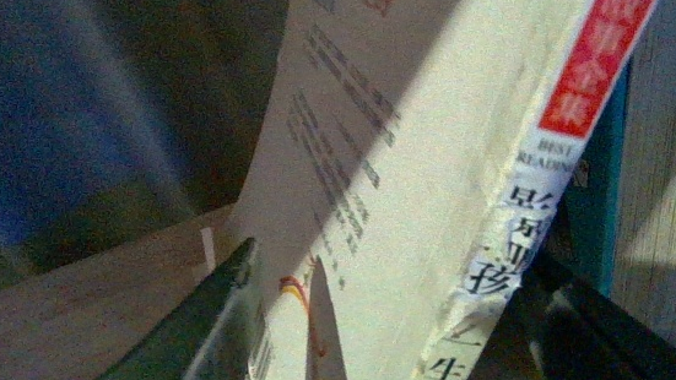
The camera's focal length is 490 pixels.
The gap from the gripper tips to the paperback at pixel (x=441, y=99) is around 3.6 cm.
